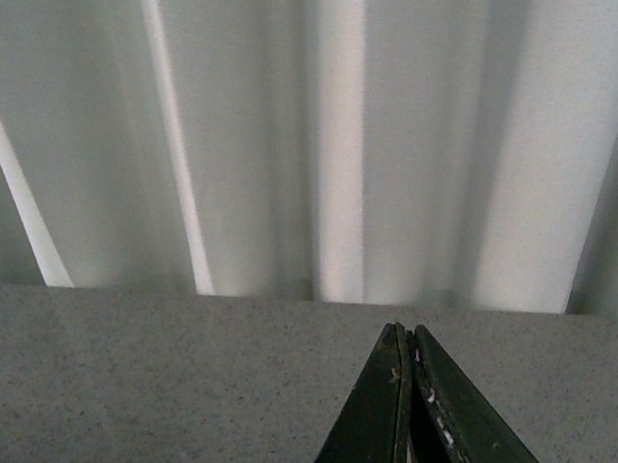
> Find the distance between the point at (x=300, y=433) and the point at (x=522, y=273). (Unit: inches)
Straight line: 10.0 in.
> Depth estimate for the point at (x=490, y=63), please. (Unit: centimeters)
That's 41.1 cm.
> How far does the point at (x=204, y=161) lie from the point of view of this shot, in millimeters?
Approximately 463 mm.
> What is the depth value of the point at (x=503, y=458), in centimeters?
Around 6.5 cm.
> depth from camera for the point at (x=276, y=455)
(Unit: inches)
15.8 in or so.
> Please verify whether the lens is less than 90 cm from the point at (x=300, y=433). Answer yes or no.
yes
